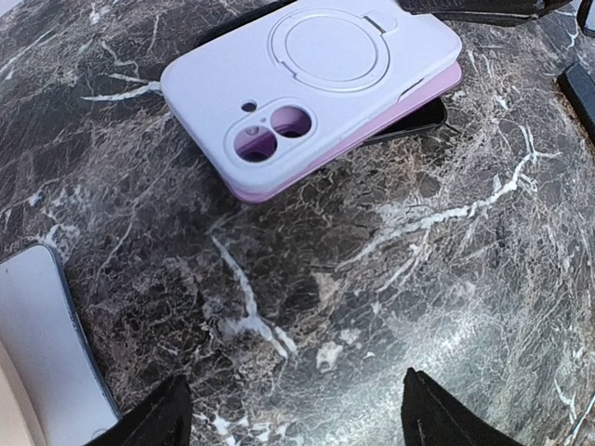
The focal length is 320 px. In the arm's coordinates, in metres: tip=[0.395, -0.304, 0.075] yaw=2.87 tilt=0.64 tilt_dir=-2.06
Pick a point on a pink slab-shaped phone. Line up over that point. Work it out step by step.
Pink slab-shaped phone: at (372, 130)
Spot straight below the gripper: (279, 357)
Error right in the image ≈ 0.041 m
Error up in the image ≈ 0.104 m
Image right, in the arm's axes = (cos(yaw), sin(yaw)) = (cos(2.87), sin(2.87)) = (-0.963, 0.268)
Image up, in the arm's axes = (-sin(yaw), cos(yaw)) = (-0.268, -0.963)
Move = error right × image right + error up × image up = 0.041 × (-0.963, 0.268) + 0.104 × (-0.268, -0.963) = (-0.067, -0.089) m
Target = tip + move = (0.395, -0.304) + (-0.067, -0.089) = (0.328, -0.393) m
Distance to move = √((-0.067)² + (-0.089)²) = 0.111 m
Lined up before moving (within 0.02 m)? 0.111 ≥ 0.02, so no
